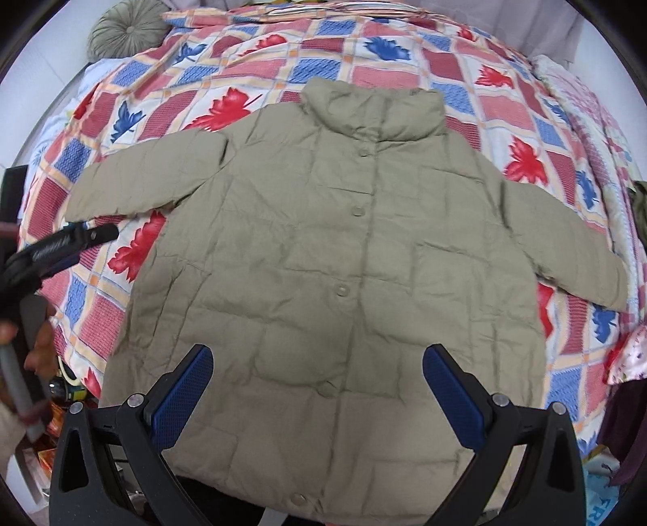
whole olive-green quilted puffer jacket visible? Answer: yes
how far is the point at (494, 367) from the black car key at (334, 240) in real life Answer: I can't spot any black car key.
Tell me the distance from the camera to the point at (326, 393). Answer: Estimated at 227 mm.
